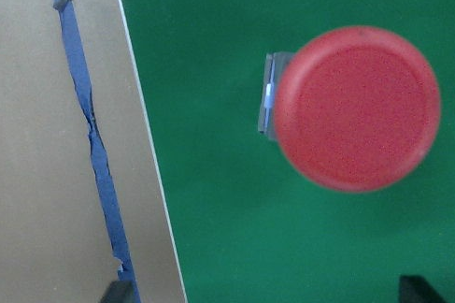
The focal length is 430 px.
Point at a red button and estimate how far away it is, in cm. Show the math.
Location: (357, 103)
Opposite edges: (274, 108), (439, 108)
Size in the image = 439 - 274 = 165 px
Physical size ≈ 4.9 cm
Distance from the camera = focal length × physical size / size in the image = 430 × 4.9 / 165 = 12.8 cm
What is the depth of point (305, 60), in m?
0.126
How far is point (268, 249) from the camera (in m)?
0.180
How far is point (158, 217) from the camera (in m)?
0.254
